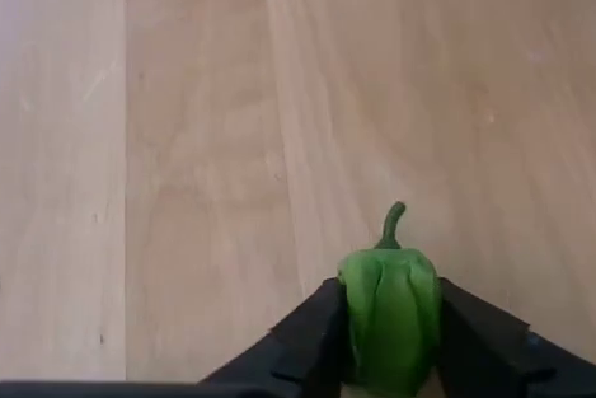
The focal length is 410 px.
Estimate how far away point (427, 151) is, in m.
0.124
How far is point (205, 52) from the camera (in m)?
0.134
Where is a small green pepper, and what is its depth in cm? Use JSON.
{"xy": [388, 317], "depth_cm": 9.2}
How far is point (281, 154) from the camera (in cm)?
12.3
